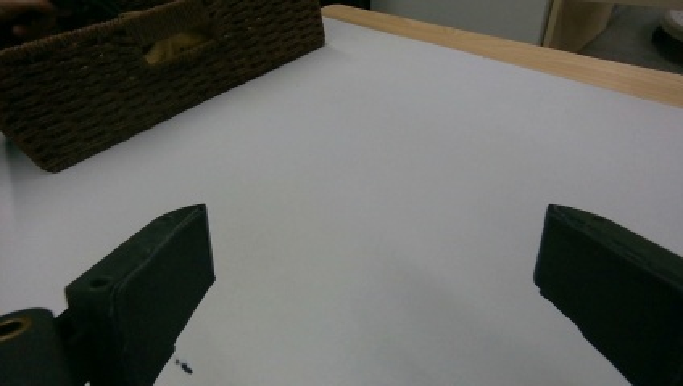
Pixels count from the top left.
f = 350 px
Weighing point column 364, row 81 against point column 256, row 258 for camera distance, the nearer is point column 256, row 258.
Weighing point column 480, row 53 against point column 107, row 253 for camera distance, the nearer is point column 107, row 253.
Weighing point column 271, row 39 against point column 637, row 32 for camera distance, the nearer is point column 271, row 39.
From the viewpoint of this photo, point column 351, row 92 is 0.389 metres away.
